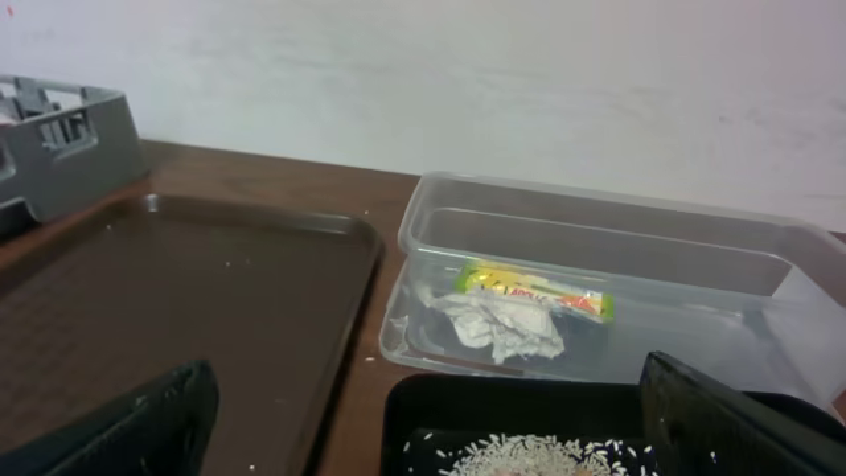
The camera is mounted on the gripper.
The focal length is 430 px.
The fingertips would draw level with the black tray seen at 180,279 after a forward move of 25.6 cm.
Measured sideways from the fingers, the position of the black tray seen at 180,279 is 21.4 cm left.
